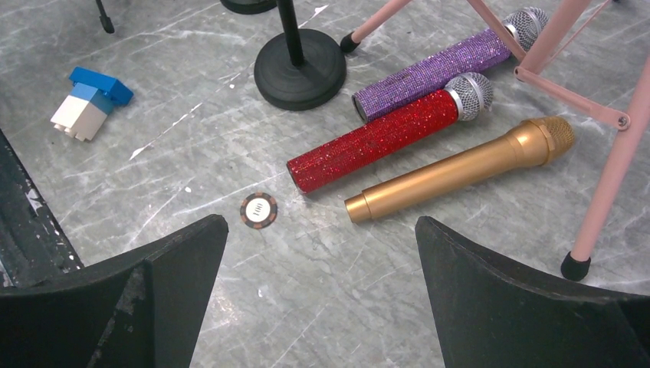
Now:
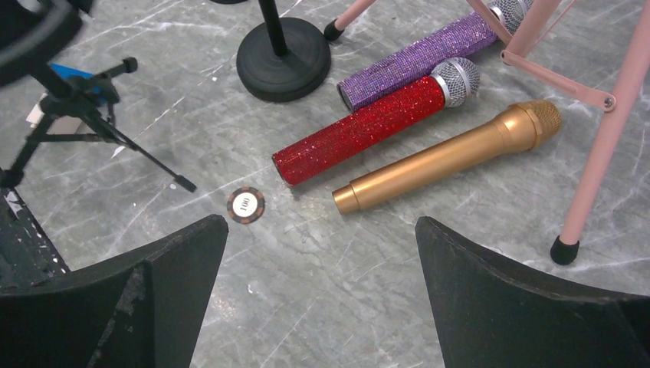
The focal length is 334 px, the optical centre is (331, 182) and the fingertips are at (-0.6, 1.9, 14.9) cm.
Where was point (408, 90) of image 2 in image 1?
[422, 102]
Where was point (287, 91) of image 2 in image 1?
[303, 100]
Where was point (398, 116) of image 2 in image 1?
[411, 128]
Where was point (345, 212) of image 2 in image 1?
[356, 221]
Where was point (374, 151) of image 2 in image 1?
[386, 161]
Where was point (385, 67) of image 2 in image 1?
[399, 80]
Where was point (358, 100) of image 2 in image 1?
[372, 111]
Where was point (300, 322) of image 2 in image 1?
[309, 328]
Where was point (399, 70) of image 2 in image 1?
[414, 84]
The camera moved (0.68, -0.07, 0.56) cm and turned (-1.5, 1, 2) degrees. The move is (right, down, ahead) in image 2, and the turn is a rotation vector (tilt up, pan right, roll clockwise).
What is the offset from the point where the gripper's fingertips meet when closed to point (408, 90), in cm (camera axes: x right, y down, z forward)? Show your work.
Same point in image 1: (422, 102)
Lens distortion: small
With the camera's turn undone = (422, 102) rotated by (1.5, -1, -2) degrees = (413, 90)
Parallax in x = 413 − 408 = 5 px, too small to triangulate
Estimated depth ≈ 34.1 cm
Right of the camera = (x − centre x) × depth / focal length = (408 − 331) × 34.1 / 334 = 7.9 cm
Down from the camera = (y − centre y) × depth / focal length = (90 − 182) × 34.1 / 334 = -9.4 cm
Offset = (right, down, depth) − fingertips = (7.9, -9.4, 34.1) − (-0.6, 1.9, 14.9) = (8.5, -11.3, 19.2) cm
Between the fingers? no
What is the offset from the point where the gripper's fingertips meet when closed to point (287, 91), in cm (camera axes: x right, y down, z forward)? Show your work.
Same point in image 1: (303, 100)
Lens distortion: small
With the camera's turn undone = (303, 100) rotated by (1.5, -1, -2) degrees = (294, 92)
Parallax in x = 294 − 287 = 7 px, too small to triangulate
Estimated depth ≈ 37.9 cm
Right of the camera = (x − centre x) × depth / focal length = (287 − 331) × 37.9 / 334 = -5.0 cm
Down from the camera = (y − centre y) × depth / focal length = (91 − 182) × 37.9 / 334 = -10.3 cm
Offset = (right, down, depth) − fingertips = (-5.0, -10.3, 37.9) − (-0.6, 1.9, 14.9) = (-4.4, -12.2, 23.0) cm
Between the fingers? no
